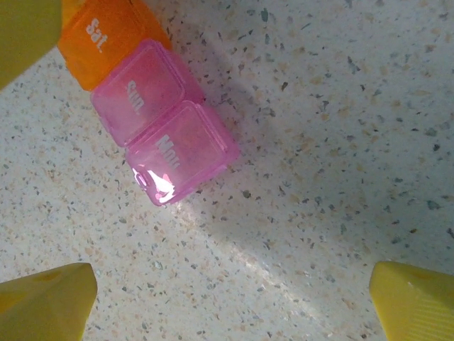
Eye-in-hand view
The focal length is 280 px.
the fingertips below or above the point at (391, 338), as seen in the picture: above
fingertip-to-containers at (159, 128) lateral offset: 0.028m to the left
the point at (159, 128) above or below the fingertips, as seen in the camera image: above
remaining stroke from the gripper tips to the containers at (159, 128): 0.037m
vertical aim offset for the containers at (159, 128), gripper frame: 0.040m up
